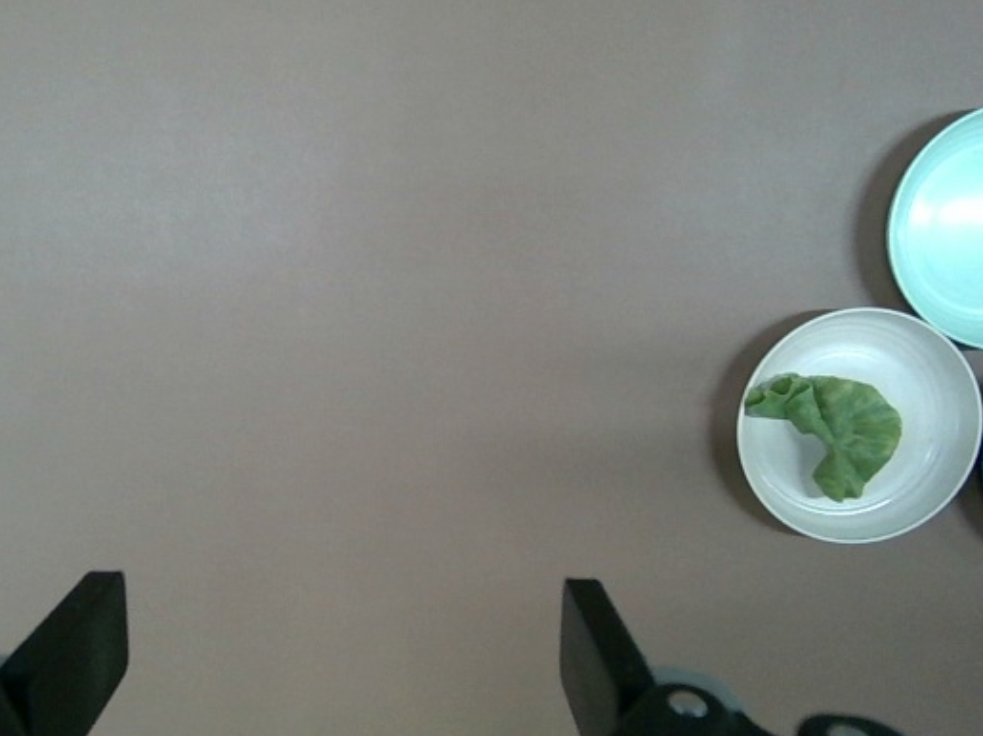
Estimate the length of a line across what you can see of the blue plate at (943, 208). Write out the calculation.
Actual span ≈ 15.9 cm
Edges: (941, 132), (941, 330)
Span in the image = 330 - 132 = 198 px
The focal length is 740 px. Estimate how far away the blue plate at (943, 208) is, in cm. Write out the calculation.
Distance from the camera = focal length * actual span / span in the image = 740 * 15.9 / 198 = 59.4 cm
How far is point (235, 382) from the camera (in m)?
0.64
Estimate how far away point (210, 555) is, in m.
0.66
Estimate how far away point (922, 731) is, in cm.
65.6
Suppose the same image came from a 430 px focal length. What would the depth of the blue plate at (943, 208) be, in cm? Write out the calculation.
Distance from the camera = focal length * actual span / span in the image = 430 * 15.9 / 198 = 34.5 cm
